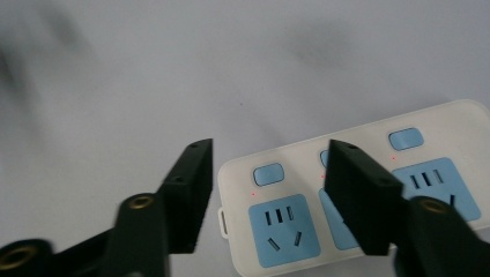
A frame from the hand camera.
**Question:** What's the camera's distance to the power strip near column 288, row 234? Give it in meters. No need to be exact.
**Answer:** 0.14 m

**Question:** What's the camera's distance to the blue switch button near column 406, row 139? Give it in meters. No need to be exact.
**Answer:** 0.15 m

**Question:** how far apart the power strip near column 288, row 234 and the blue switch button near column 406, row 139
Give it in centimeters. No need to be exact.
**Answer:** 9 cm

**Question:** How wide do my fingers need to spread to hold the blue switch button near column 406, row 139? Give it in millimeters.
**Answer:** 12 mm

